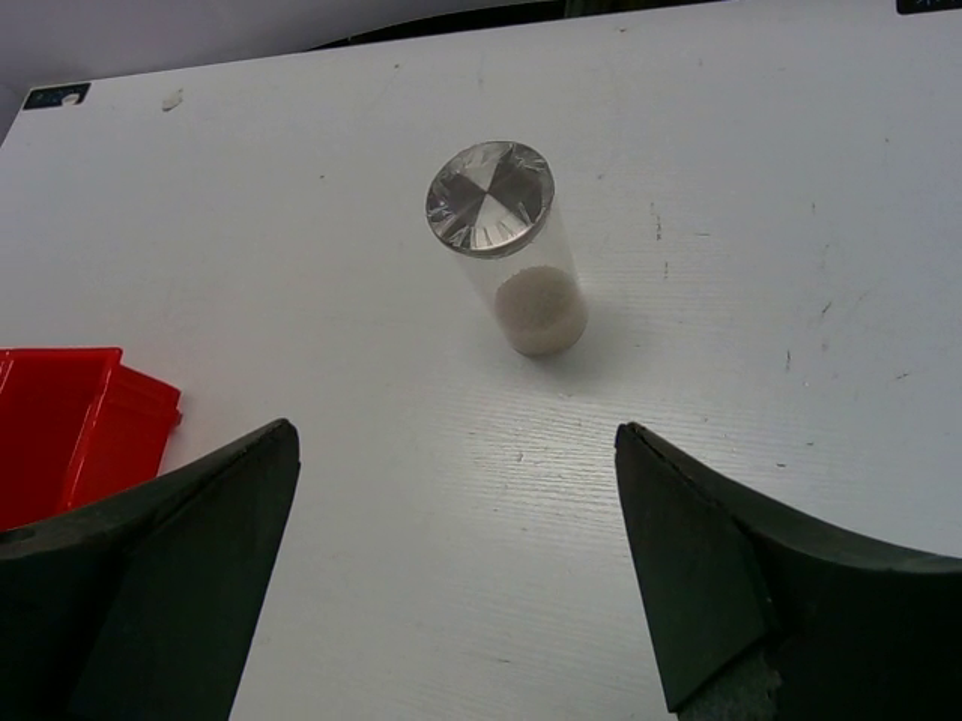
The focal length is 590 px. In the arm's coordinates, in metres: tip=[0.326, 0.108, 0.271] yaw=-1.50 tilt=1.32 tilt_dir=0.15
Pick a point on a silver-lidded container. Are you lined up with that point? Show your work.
Silver-lidded container: at (492, 211)
Going straight down, the gripper lands at: (590, 552)
Gap right in the image ≈ -0.017 m
Gap up in the image ≈ 0.150 m
Image right, in the arm's axes = (cos(yaw), sin(yaw)) = (cos(-1.50), sin(-1.50)) = (0.071, -0.997)
Image up, in the arm's axes = (-sin(yaw), cos(yaw)) = (0.997, 0.071)
Move = gap right · image right + gap up · image up = -0.017 · (0.071, -0.997) + 0.150 · (0.997, 0.071) = (0.148, 0.028) m
Goal = tip + move = (0.326, 0.108) + (0.148, 0.028) = (0.474, 0.136) m
Distance to move = √(0.148² + 0.028²) = 0.151 m
Lined up (within 0.02 m)? 0.151 ≥ 0.02, so no
